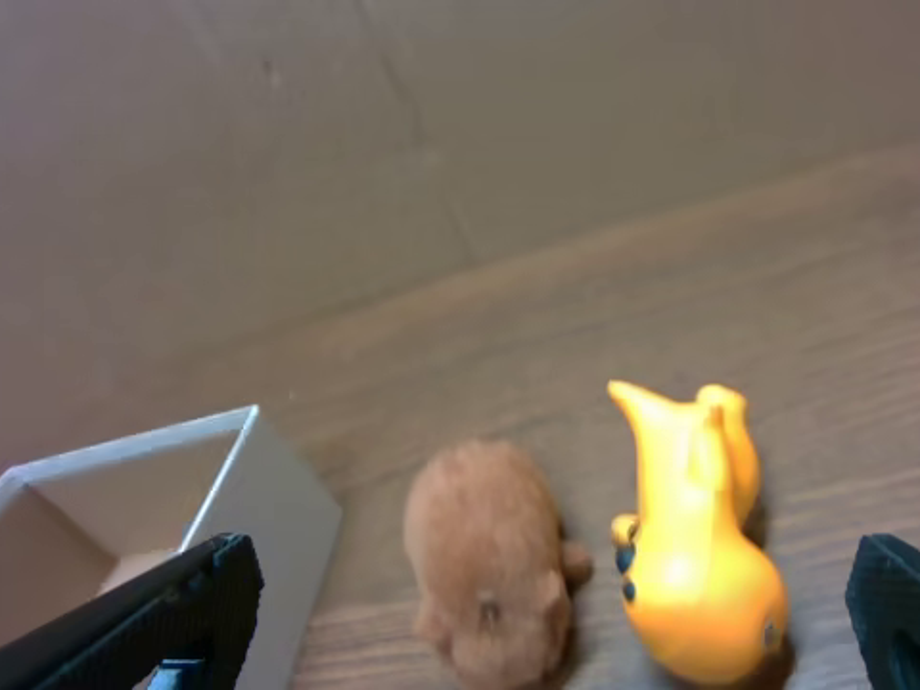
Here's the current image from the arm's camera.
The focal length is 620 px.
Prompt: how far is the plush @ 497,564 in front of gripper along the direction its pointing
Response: 12.8 centimeters

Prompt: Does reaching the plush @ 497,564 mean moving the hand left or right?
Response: Left

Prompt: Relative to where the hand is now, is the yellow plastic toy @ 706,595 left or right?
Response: Right

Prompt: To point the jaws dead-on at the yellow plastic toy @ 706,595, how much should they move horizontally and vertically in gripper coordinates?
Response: 6.1 centimeters right, 11.4 centimeters down

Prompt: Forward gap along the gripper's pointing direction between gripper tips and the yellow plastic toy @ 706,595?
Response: 10.3 centimeters

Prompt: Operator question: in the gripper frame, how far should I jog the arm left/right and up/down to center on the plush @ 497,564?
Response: 2.1 centimeters left, 12.3 centimeters down

